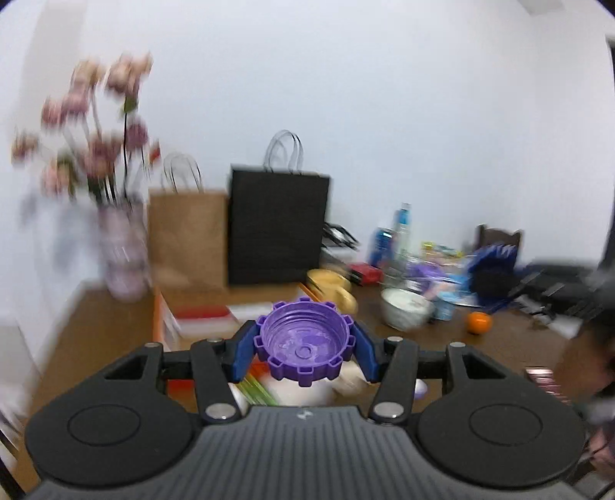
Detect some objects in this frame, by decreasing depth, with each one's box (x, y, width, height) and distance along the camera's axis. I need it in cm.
1. clear plastic bottle: [396, 203, 15, 57]; 96.1 cm
2. blue can: [368, 228, 25, 40]; 94.6 cm
3. red package: [349, 263, 33, 23]; 87.8 cm
4. black paper bag: [228, 168, 102, 117]; 71.1 cm
5. yellow mug: [308, 269, 50, 45]; 68.8 cm
6. brown paper bag: [148, 191, 80, 97]; 67.9 cm
7. orange fruit: [467, 312, 25, 23]; 64.0 cm
8. white bowl: [381, 288, 52, 44]; 62.4 cm
9. flower vase: [98, 200, 51, 102]; 57.4 cm

